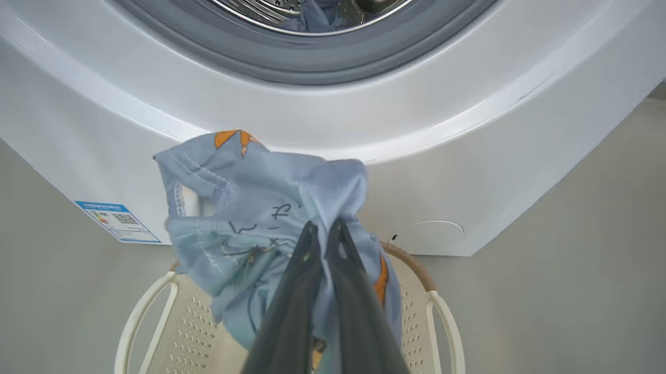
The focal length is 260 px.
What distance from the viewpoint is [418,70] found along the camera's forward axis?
19.9 centimetres

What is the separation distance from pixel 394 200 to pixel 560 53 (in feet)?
0.639

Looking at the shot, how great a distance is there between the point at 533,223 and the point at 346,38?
1.771 ft

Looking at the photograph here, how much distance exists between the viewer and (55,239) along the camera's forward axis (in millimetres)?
402

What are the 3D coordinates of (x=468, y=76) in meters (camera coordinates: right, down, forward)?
(0.107, -0.084, 0.200)

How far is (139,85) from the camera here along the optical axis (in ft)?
0.659

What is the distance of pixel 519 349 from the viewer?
354 mm

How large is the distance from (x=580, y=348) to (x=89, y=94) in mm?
666

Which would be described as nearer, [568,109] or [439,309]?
[568,109]

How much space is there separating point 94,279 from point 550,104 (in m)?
0.599

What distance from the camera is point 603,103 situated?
198 mm

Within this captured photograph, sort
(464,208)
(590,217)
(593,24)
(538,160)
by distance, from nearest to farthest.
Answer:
(593,24) < (538,160) < (464,208) < (590,217)

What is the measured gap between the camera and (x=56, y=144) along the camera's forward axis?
8.92 inches

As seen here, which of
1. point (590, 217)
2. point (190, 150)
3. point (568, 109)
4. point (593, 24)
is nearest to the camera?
point (190, 150)

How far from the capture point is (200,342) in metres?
0.289

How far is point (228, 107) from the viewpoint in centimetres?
22.2

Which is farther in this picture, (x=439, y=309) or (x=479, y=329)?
(x=479, y=329)

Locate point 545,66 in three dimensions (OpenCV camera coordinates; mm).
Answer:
(161, -87, 186)

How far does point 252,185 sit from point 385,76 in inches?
5.69

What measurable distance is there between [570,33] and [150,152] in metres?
0.355

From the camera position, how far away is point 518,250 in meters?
0.461

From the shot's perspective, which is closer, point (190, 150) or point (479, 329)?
point (190, 150)

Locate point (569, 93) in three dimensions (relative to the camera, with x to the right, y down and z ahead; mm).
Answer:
(185, -69, 192)
